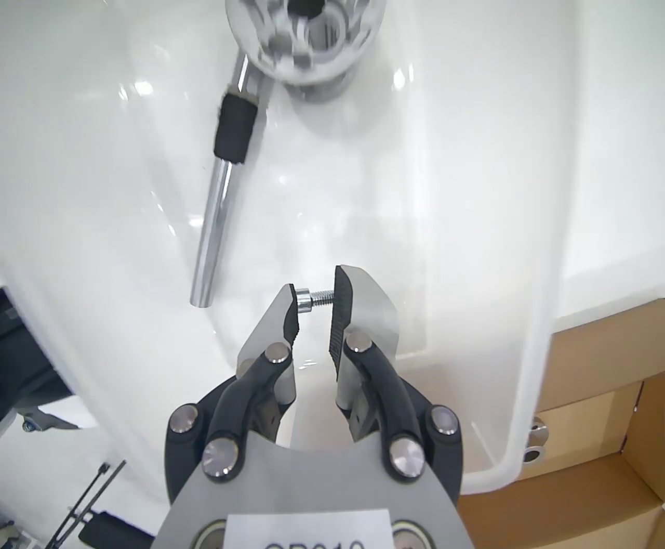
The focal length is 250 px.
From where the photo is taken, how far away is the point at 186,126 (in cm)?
15.7

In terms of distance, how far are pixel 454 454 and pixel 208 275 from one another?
182mm

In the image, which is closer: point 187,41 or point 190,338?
point 187,41

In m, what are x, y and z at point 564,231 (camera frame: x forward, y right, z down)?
(0.170, 0.176, -0.028)

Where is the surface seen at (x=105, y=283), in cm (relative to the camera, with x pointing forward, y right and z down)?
(20.3, -18.2, 1.0)

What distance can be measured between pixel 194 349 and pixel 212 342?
0.019 meters

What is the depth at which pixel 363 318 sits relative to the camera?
96mm

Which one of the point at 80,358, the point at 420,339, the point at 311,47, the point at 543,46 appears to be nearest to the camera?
the point at 311,47

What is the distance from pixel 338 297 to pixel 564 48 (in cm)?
20.3

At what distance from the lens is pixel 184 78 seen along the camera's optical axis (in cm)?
14.7

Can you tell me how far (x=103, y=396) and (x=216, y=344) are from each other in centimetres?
14.9

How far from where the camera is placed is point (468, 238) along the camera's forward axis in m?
0.176

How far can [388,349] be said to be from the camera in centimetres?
9.2

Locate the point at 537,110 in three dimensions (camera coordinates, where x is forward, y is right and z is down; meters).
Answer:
(0.144, 0.135, -0.100)

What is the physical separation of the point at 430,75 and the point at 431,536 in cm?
19.7

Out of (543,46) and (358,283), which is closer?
(358,283)

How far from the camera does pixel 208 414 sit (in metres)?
0.071

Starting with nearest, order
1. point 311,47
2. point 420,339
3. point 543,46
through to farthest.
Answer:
point 311,47
point 543,46
point 420,339

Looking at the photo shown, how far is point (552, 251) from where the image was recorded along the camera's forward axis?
0.176 metres

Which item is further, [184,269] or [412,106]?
[184,269]

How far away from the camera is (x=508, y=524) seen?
0.230 meters

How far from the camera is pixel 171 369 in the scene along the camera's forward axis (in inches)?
9.15
